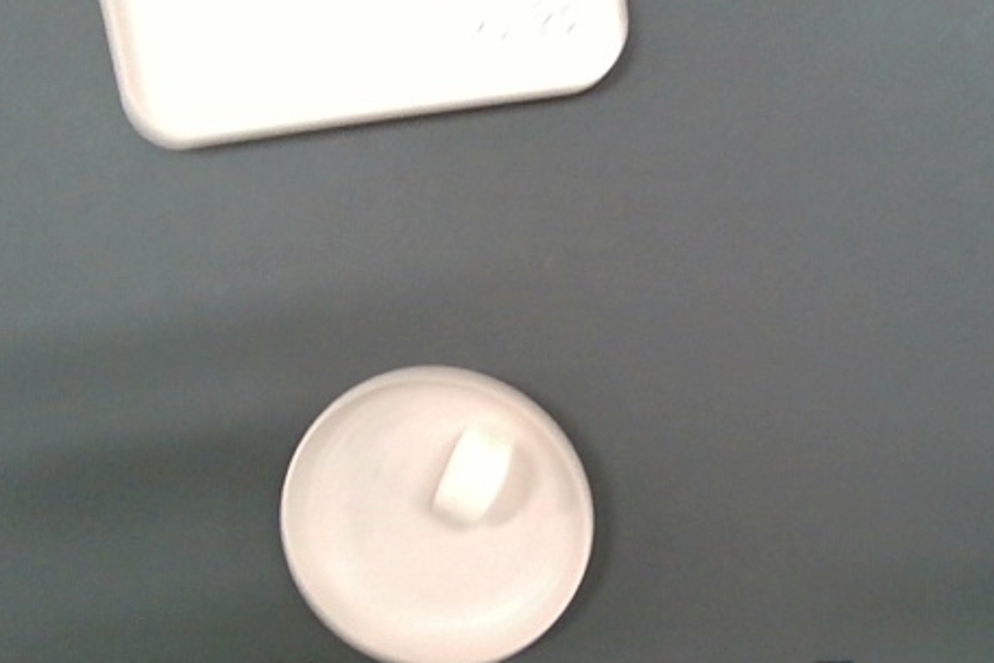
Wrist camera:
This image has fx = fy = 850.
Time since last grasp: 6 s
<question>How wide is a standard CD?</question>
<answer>About 12 cm</answer>
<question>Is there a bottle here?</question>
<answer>No, there's no bottle in view.</answer>
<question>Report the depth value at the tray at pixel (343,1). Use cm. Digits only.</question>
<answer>50.4</answer>
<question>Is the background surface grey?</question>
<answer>Yes, it's grey.</answer>
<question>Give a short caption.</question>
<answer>Pale dishes on a grey surface</answer>
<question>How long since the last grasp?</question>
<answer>It has been 6 seconds since the last grasp.</answer>
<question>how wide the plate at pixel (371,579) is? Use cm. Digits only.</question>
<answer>19.7</answer>
